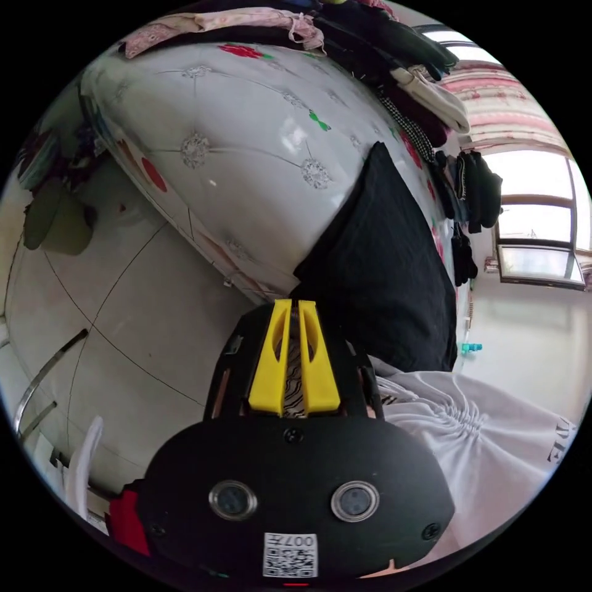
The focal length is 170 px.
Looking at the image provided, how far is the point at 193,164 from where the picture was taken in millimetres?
112

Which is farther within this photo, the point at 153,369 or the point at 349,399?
the point at 153,369

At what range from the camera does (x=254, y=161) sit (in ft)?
0.378

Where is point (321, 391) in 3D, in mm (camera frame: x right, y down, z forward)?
(10, 37, 65)

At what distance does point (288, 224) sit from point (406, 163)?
0.425 meters

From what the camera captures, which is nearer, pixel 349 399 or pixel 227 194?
pixel 349 399

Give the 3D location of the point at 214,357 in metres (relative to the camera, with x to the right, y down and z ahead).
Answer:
(-0.449, 0.310, 0.849)

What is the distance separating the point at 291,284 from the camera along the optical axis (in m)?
0.197

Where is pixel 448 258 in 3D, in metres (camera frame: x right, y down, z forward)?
(0.612, -0.169, 0.529)

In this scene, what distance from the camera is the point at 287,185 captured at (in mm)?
132

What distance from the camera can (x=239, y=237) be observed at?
6.68 inches

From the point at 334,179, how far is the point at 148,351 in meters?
1.015

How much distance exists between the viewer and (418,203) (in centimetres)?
31.8

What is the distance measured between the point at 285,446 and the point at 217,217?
192 millimetres

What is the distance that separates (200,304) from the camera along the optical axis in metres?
0.811

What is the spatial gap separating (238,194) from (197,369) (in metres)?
0.950

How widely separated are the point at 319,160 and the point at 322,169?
0.013 meters

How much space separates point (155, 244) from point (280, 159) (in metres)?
0.903

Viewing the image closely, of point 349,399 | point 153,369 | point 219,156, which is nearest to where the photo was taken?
point 349,399

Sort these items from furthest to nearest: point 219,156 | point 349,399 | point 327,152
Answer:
point 327,152
point 219,156
point 349,399

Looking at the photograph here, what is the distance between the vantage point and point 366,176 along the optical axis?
0.184m

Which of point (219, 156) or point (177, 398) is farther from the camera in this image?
point (177, 398)

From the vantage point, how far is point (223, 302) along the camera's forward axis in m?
0.872
